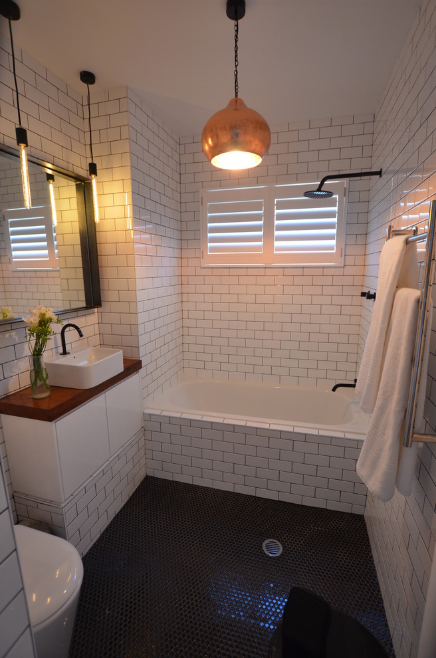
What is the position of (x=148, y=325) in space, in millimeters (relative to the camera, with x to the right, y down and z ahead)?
(-568, -30, 2557)

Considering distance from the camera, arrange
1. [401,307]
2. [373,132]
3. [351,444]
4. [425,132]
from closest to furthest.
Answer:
[401,307], [425,132], [351,444], [373,132]

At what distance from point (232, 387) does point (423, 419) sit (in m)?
1.99

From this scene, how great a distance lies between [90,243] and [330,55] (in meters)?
1.93

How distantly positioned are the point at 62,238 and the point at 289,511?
243cm

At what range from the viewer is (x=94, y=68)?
75.4 inches

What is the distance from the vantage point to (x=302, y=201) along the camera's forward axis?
2.77 m

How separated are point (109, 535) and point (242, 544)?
0.85 m

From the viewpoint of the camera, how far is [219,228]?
9.87 feet

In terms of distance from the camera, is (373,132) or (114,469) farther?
(373,132)

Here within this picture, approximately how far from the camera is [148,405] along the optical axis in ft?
8.43

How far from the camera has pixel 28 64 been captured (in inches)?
70.4

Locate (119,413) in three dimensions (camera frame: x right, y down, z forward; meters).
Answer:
(-0.68, 0.58, 2.14)

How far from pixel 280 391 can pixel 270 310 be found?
779 mm

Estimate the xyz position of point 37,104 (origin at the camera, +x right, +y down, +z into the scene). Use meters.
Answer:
(-1.07, -1.33, 1.85)

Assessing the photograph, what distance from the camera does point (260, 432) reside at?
2.24 meters

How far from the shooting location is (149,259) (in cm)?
252

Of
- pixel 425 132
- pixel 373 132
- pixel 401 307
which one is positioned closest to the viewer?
pixel 401 307

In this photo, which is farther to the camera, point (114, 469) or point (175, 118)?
point (175, 118)

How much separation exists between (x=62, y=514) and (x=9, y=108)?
2.20 m

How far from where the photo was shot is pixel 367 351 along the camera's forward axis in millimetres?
1445

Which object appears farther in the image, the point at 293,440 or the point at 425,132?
the point at 293,440

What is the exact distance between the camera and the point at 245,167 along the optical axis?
152 centimetres
